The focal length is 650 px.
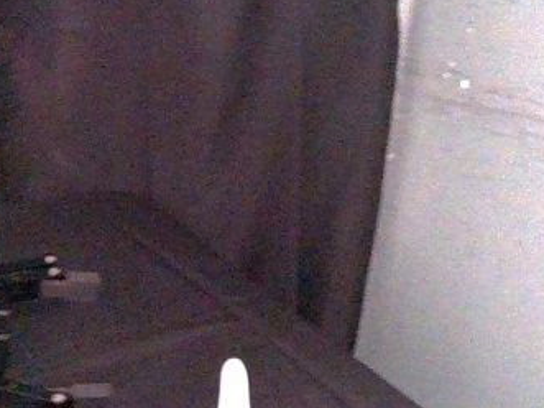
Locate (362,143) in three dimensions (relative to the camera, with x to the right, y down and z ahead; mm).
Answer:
(113, -77, 853)

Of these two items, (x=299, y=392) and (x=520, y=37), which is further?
(x=520, y=37)

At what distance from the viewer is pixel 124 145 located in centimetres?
82.6

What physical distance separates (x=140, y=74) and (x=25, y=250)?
263 mm

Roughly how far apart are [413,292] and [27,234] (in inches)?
20.01

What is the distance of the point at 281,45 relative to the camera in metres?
0.82

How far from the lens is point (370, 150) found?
85.4 cm

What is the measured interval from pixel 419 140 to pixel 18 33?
50.8 centimetres

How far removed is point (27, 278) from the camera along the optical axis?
1.197 ft

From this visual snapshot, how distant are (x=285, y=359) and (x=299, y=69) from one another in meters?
0.42

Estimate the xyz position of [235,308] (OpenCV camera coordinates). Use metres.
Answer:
(-0.035, 0.098, 0.609)

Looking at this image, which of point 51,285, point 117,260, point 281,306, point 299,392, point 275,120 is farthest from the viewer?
point 275,120

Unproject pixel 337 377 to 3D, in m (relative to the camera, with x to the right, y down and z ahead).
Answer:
(0.051, 0.138, 0.524)

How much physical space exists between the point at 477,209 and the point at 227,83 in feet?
1.11

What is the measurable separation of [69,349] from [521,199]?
0.52 metres

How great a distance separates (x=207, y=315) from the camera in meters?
0.59

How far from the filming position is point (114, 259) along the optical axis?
67.8 centimetres

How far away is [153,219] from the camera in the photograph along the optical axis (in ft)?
2.58

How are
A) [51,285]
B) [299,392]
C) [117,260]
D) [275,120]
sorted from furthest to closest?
1. [275,120]
2. [117,260]
3. [299,392]
4. [51,285]

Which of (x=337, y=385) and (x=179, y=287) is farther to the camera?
(x=179, y=287)

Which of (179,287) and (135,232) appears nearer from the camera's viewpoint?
(179,287)

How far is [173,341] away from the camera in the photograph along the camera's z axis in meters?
0.55

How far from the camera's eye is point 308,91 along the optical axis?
0.85m
